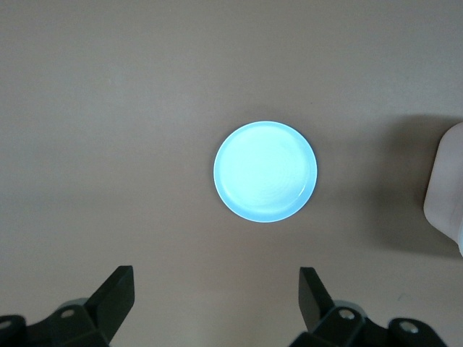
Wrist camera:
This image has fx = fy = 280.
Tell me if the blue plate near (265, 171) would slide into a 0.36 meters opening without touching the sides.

Yes

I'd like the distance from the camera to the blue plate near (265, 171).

0.515 meters

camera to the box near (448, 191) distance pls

0.430 meters

